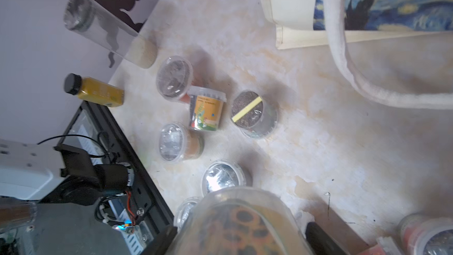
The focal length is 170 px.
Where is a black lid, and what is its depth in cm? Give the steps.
Location: (73, 84)
Opposite edges: (69, 93), (75, 74)
Size in the image = sqrt((75 - 69)^2 + (93 - 74)^2) = 20 px
Real size: about 4.1 cm
Distance = focal length * real size / size in the image = 170 * 4.1 / 20 = 34.8 cm
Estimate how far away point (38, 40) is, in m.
0.420
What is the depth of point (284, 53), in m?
0.317
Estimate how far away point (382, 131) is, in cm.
24.4
